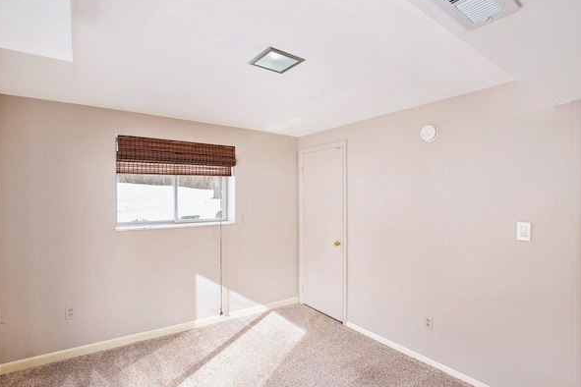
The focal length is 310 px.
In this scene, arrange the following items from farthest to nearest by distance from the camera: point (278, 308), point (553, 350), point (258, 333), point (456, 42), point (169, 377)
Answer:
point (278, 308) > point (258, 333) > point (169, 377) > point (553, 350) > point (456, 42)

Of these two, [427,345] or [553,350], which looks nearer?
[553,350]

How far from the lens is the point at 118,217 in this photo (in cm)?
319

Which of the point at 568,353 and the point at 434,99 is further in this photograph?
the point at 434,99

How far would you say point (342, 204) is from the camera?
11.8ft

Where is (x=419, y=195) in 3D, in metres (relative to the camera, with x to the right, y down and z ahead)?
(1.16, 0.02, 2.82)

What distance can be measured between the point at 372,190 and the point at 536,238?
1.45 meters

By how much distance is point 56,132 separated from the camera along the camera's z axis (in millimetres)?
2788

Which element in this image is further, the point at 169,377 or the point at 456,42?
the point at 169,377

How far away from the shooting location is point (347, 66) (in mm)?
2012

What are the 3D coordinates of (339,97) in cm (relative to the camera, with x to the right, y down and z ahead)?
(41, -80, 264)

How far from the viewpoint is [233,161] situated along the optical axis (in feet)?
12.3

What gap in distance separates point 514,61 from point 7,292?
3.83 metres

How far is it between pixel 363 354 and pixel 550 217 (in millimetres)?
1895

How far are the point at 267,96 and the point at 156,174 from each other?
4.92 feet

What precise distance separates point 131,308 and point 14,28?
8.47 ft

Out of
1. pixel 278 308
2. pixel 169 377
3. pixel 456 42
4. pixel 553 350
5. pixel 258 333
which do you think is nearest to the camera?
pixel 456 42

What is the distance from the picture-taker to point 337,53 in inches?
72.2

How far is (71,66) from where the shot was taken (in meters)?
2.04

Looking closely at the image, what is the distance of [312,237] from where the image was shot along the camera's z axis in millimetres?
4072

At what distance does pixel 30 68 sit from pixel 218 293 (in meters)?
2.67

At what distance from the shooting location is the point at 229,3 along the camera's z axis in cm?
137

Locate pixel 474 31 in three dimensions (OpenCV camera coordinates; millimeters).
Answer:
(707, -622, 1206)
